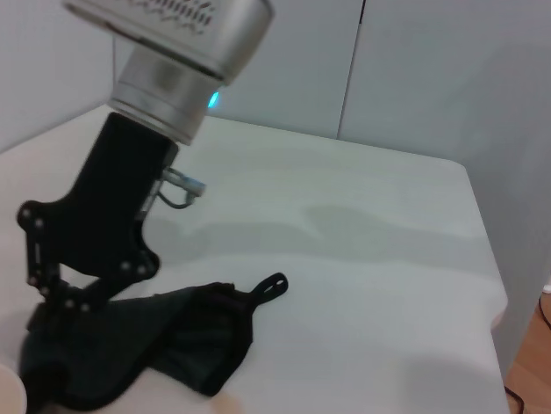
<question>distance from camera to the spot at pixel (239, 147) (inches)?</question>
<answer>31.5 in.</answer>
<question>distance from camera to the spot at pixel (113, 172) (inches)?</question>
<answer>13.0 in.</answer>
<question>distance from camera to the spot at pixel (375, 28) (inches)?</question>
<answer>31.0 in.</answer>
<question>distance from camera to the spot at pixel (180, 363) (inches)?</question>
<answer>15.2 in.</answer>
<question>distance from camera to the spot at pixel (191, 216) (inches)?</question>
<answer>23.1 in.</answer>
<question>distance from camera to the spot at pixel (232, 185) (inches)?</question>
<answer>26.5 in.</answer>
